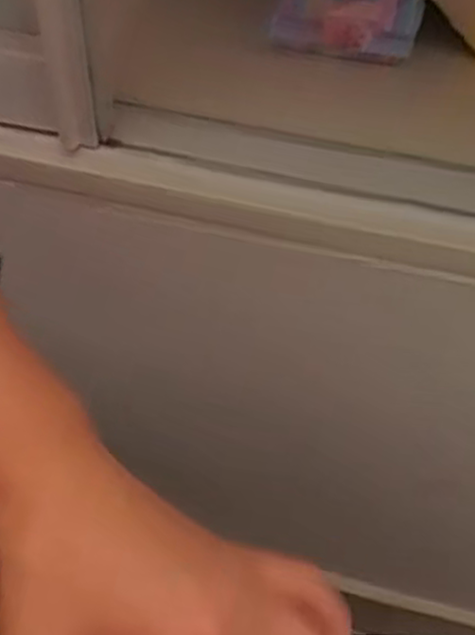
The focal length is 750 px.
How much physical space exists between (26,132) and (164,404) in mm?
295

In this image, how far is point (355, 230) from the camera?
0.437 m

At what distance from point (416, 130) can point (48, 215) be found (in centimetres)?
28.7

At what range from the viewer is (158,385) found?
0.670m

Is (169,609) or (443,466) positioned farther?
(443,466)

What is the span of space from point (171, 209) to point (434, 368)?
21.7 centimetres

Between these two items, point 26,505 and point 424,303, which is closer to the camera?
point 26,505

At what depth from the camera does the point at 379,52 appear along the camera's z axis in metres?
0.542

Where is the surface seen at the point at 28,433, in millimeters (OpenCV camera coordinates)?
(-76, 42, 271)

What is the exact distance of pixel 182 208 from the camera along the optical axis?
45.9 cm

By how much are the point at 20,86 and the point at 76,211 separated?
84 mm

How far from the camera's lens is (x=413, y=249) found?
1.429 ft

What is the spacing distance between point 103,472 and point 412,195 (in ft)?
0.869

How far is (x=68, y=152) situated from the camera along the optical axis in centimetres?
47.0

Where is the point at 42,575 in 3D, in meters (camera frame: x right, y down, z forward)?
(-0.066, 0.087, 0.248)

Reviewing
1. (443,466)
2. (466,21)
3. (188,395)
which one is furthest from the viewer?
(188,395)

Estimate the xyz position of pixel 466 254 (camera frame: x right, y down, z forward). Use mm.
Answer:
(130, -35, 429)

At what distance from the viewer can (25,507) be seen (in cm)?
26.2

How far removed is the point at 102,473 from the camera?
0.271 metres

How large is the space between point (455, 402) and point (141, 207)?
26.9 centimetres

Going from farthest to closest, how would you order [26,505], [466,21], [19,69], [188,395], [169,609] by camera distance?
[188,395] > [466,21] > [19,69] > [26,505] > [169,609]

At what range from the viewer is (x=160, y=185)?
0.454 meters
